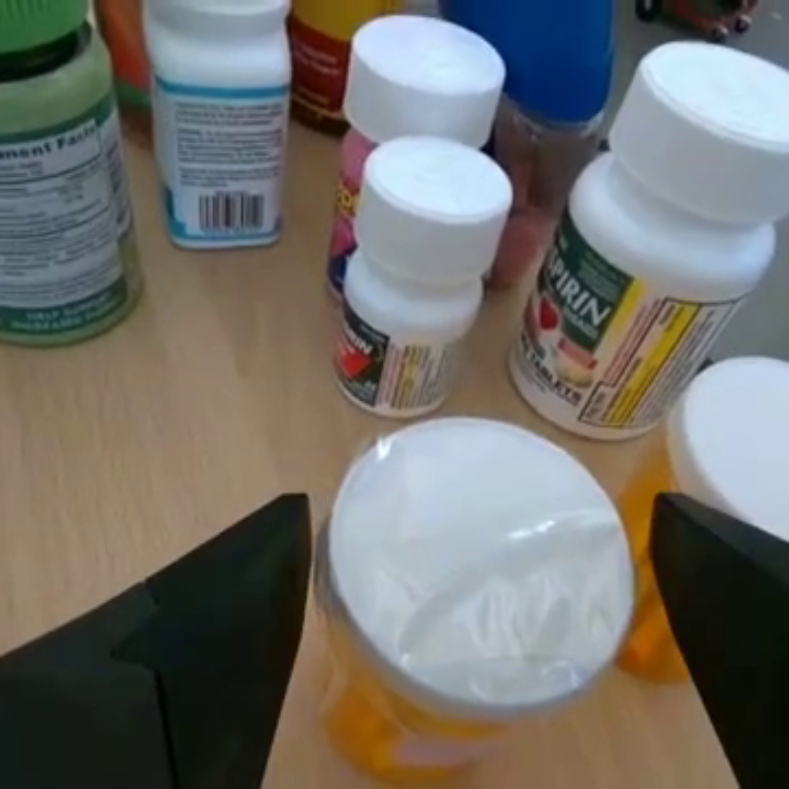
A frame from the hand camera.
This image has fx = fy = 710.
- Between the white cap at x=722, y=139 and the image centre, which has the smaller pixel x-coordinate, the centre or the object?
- the centre
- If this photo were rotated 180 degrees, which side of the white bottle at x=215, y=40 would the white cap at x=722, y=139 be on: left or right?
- left
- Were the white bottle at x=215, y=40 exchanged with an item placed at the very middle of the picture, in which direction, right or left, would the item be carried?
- left
